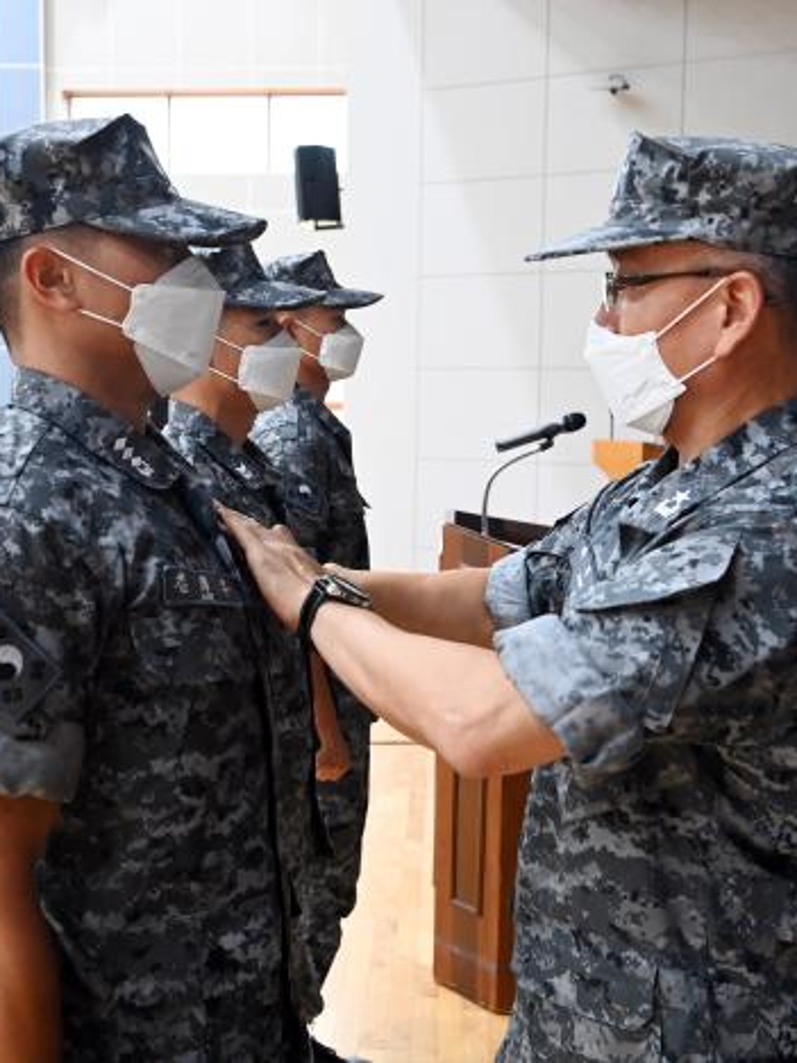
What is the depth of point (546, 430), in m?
3.021
